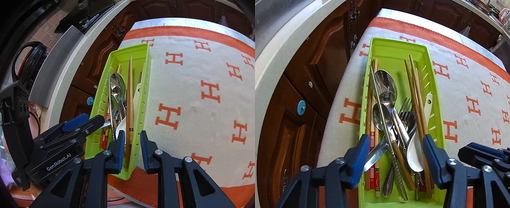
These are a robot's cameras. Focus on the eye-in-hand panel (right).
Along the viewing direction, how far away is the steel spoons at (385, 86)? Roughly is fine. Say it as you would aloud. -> Twenty-one centimetres
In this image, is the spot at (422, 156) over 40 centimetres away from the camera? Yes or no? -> No
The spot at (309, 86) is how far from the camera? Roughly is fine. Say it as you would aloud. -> Twenty-nine centimetres
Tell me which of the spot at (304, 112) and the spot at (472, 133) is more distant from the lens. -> The spot at (304, 112)
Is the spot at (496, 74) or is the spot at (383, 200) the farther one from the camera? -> The spot at (496, 74)
